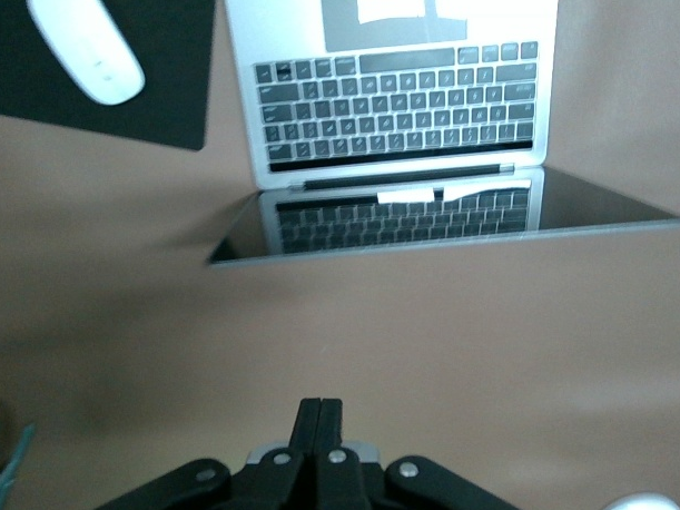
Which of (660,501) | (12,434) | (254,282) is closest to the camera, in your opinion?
(254,282)

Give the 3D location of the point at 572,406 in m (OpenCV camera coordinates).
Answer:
(0.309, 0.201, 0.559)

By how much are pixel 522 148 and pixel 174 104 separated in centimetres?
35.1

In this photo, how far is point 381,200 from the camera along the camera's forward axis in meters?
0.386

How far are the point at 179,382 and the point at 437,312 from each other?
1.075ft

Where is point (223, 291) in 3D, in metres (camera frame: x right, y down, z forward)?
(-0.133, 0.041, 0.492)

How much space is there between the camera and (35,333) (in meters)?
0.505

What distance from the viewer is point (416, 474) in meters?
0.105

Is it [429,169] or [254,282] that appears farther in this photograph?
[254,282]

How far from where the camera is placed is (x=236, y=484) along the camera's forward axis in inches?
4.41

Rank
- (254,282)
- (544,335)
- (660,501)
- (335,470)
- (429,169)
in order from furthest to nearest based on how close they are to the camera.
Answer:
(660,501)
(544,335)
(254,282)
(429,169)
(335,470)

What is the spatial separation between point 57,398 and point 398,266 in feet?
1.487

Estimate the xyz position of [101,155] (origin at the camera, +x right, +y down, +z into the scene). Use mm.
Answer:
(-240, -100, 438)

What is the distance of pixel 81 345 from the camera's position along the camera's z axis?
0.513 m

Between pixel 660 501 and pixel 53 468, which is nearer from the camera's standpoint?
pixel 53 468

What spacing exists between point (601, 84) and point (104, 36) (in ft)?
1.545

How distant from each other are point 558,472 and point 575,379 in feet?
0.527

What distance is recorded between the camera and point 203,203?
1.498ft

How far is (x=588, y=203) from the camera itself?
312 millimetres

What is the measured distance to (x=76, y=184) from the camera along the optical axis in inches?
17.61

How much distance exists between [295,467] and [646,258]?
20.77 inches

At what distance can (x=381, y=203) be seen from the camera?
0.378 metres

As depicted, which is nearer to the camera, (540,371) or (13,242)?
(13,242)
